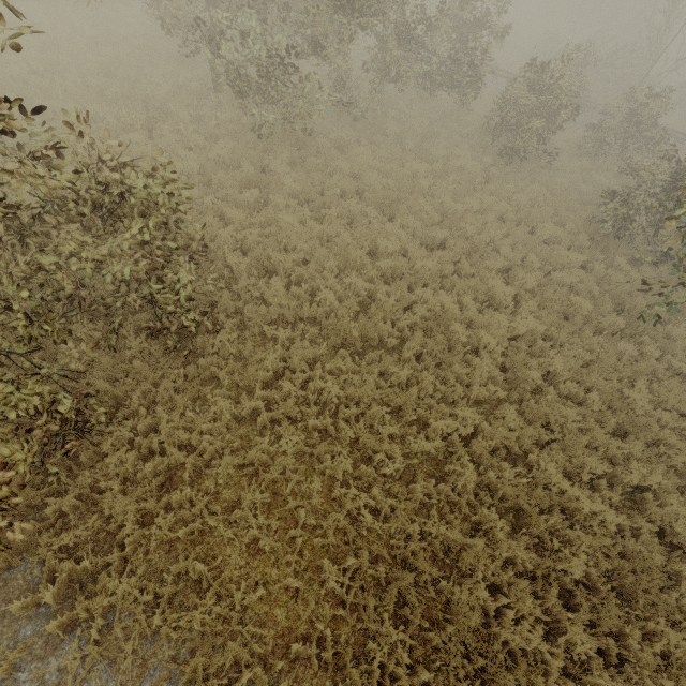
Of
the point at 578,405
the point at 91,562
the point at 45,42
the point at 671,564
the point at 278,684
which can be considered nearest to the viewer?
the point at 278,684

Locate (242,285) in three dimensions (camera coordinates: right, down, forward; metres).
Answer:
(-2.18, -1.25, 7.47)

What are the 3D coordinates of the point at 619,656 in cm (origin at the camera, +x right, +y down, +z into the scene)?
(416, 472, 516)

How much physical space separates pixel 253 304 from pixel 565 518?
7.57 meters

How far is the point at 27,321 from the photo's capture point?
10.8 feet

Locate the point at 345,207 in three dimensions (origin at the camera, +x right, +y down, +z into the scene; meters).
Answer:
(0.08, -4.08, 10.32)

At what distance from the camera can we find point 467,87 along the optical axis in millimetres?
14227

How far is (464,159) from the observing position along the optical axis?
44.7 ft

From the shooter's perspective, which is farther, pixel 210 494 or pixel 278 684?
pixel 210 494

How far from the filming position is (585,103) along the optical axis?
22.1 m

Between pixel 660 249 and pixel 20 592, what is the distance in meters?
19.0

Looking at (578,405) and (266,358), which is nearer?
(266,358)

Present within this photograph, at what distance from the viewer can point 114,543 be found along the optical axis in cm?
454

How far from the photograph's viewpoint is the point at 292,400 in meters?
6.10

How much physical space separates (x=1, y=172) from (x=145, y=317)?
4400mm

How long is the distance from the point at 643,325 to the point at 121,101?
17234 millimetres

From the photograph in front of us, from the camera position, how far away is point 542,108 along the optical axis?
13.6 m

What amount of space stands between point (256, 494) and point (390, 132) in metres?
15.1

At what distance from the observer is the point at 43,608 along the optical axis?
420cm

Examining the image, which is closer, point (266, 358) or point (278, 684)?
point (278, 684)

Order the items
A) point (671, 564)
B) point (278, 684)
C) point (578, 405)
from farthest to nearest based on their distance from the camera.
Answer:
1. point (578, 405)
2. point (671, 564)
3. point (278, 684)

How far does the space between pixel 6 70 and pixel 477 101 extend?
67.7ft

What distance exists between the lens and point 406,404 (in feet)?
22.5
